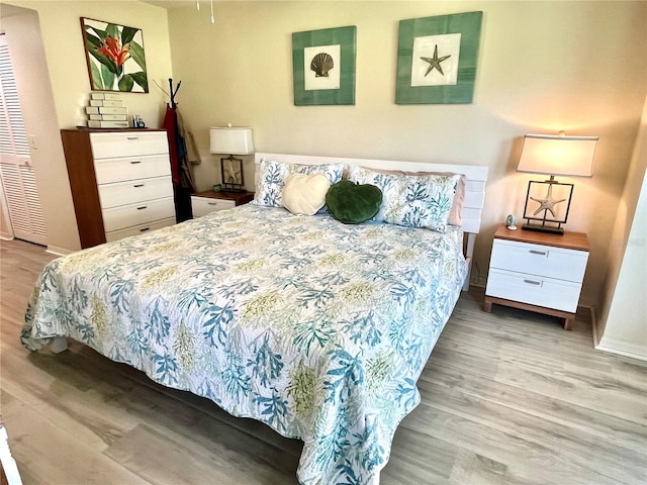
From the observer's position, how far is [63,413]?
5.97 ft

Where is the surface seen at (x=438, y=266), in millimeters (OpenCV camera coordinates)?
(629, 130, 2092)

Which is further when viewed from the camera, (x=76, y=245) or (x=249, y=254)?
(x=76, y=245)

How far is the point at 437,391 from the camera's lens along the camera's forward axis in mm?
1977

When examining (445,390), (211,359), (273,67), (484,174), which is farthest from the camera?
(273,67)

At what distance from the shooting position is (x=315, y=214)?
2.93 metres

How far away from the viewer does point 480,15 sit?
2689 mm

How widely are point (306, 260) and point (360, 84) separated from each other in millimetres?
1939

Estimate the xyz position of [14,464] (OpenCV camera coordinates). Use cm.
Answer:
(-98, 71, 121)

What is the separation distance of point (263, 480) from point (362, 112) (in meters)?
2.80

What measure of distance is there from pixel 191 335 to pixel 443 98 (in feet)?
8.21

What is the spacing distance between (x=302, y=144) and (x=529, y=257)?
219cm

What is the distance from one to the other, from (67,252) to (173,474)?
3204 mm

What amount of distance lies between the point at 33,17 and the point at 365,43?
107 inches

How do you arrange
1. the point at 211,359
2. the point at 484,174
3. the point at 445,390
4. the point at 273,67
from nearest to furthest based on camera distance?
the point at 211,359
the point at 445,390
the point at 484,174
the point at 273,67

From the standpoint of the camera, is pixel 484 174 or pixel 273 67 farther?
pixel 273 67

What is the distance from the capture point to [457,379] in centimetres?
207

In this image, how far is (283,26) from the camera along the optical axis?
11.3 feet

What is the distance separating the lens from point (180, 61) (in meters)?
4.12

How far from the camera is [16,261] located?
3.75 m

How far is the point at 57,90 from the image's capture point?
3287 millimetres

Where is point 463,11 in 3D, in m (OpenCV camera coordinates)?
(1.01, -1.66, 2.75)

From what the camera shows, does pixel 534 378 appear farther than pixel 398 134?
No
